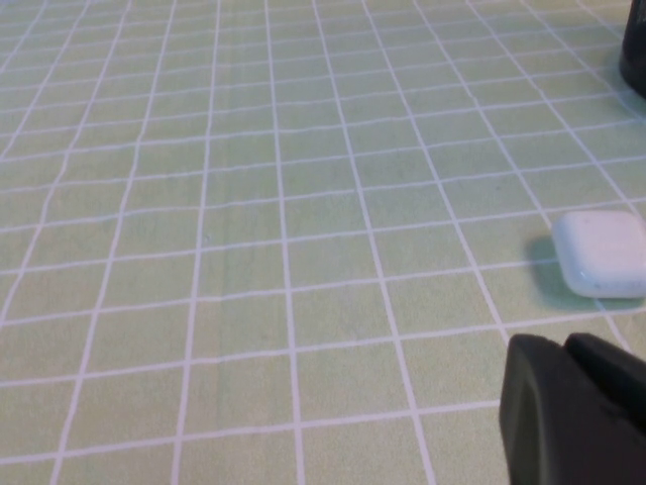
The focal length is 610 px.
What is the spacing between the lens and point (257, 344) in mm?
285

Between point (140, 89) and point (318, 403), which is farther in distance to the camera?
point (140, 89)

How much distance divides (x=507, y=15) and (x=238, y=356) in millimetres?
433

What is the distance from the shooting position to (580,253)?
0.286 metres

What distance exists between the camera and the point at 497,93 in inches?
17.64

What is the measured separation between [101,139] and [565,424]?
41.5 cm

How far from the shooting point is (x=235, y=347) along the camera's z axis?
0.284m

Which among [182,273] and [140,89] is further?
[140,89]

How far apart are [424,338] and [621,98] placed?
0.266 m

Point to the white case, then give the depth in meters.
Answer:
[601, 254], 0.283 meters

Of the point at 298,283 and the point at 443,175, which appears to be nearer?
the point at 298,283

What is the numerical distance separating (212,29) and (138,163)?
0.225m

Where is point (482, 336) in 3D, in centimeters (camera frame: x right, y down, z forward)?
(7.5, 3.9, 27.8)

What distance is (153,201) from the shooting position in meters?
0.375

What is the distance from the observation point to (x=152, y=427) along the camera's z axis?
0.255m

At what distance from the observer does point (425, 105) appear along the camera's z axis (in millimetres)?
442

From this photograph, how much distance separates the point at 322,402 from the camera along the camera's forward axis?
0.846 ft

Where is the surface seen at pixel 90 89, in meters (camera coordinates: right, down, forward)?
(-0.184, -0.130, 0.495)
